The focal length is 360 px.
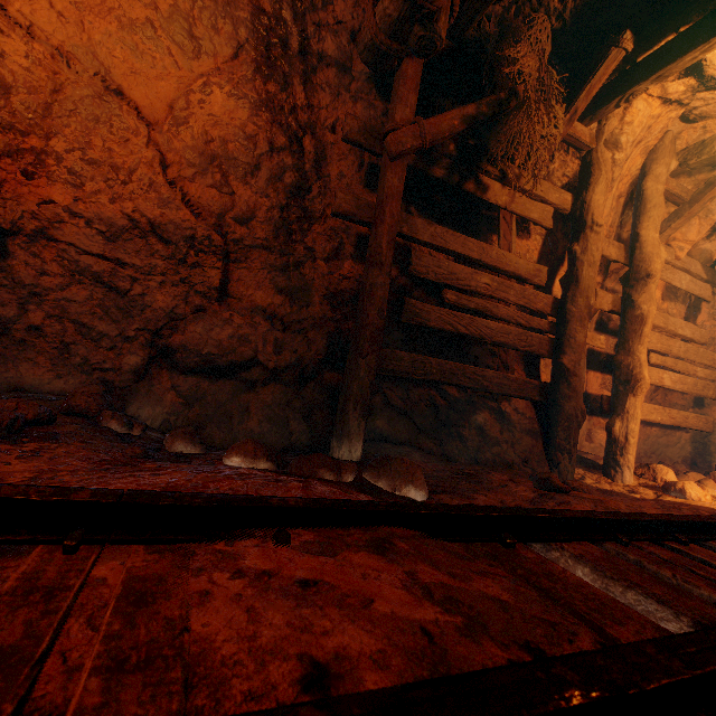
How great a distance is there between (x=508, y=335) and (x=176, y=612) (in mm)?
3967

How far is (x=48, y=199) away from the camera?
9.30 feet

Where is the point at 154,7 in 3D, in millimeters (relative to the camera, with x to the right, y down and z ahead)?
(-1781, -3077, 3141)

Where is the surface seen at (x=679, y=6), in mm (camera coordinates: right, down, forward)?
(2755, -3014, 3066)

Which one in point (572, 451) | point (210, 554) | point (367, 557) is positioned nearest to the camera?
point (210, 554)

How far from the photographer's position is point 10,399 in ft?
7.09

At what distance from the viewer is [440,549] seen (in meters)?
1.13

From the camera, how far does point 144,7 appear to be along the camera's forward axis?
10.2ft

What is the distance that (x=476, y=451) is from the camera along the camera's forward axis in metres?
4.00

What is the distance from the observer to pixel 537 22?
349 cm

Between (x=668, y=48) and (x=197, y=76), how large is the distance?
4413 mm

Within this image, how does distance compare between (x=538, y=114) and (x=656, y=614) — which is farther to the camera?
(x=538, y=114)

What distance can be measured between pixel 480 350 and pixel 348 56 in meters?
3.46

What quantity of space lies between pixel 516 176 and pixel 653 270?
7.14 ft

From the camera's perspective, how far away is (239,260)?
327 centimetres

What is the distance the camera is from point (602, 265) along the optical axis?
16.7 feet

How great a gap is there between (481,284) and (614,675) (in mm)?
3636

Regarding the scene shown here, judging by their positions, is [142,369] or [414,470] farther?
[142,369]

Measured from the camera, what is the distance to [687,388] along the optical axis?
5438 mm

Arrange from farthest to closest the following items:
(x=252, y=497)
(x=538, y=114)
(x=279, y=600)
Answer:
(x=538, y=114)
(x=252, y=497)
(x=279, y=600)

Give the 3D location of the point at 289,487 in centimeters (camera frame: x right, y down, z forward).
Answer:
(-28, 53, 147)

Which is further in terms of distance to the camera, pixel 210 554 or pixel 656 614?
pixel 656 614

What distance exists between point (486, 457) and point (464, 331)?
4.61 feet
